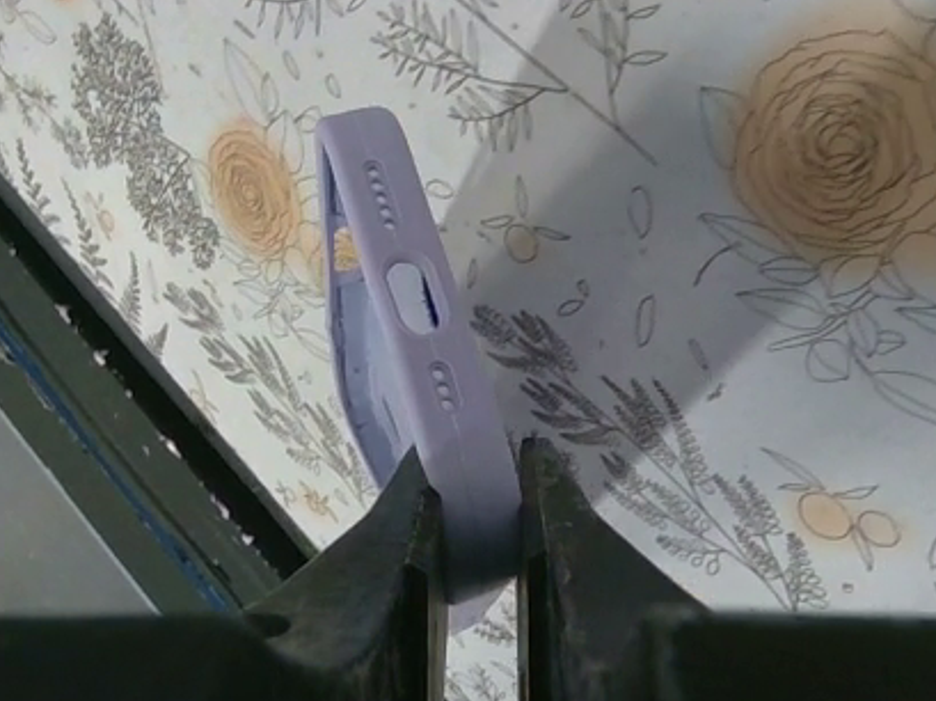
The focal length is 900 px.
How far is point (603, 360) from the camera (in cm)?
20.7
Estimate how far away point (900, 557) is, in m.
0.181
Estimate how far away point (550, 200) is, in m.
0.199
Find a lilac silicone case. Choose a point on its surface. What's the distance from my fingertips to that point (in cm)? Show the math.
Where the fingertips would meet: at (478, 463), depth ≈ 14.9 cm
Lilac silicone case: at (417, 392), depth ≈ 12.4 cm
Ahead = object depth − fingertip depth = 12.4 − 14.9 = -2.5 cm
Right of the fingertips ≈ -0.8 cm
Down from the fingertips ≈ -1.3 cm
Total distance = √(ahead² + right² + down²) = √((-2.5)² + (-0.8)² + (-1.3)²) = 2.9 cm
